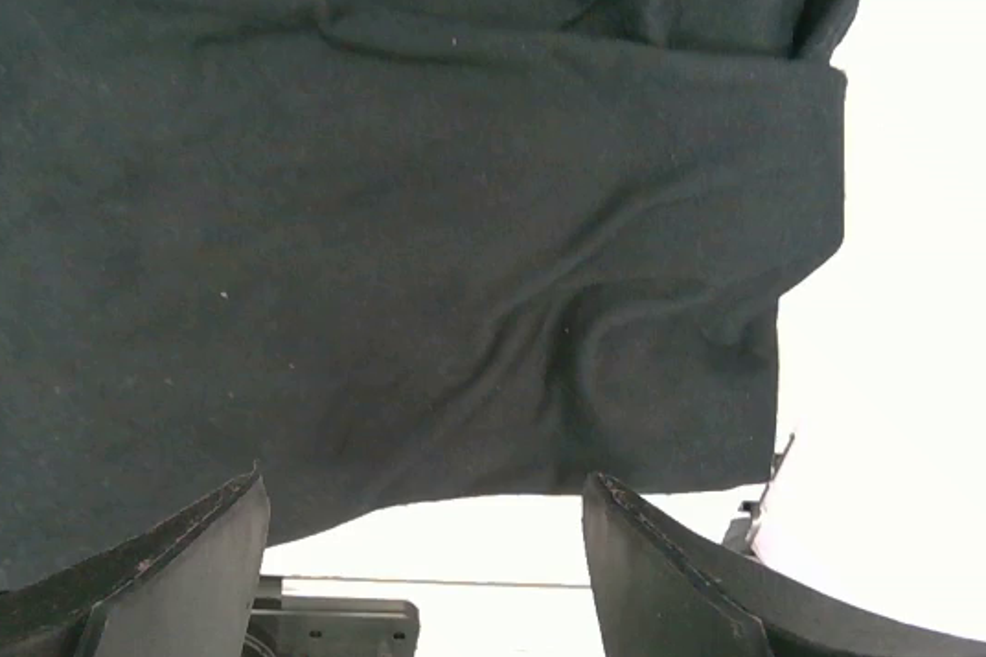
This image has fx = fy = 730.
How far across, left or right, is the black cloth at (394, 223) from the jaws in cm? Reply in plain English. -> Something like 1.0 centimeters left.
Advance the TCP 6 centimeters along its approach direction: would it remain short of the black cloth at (394, 223)? Return a boolean. -> true
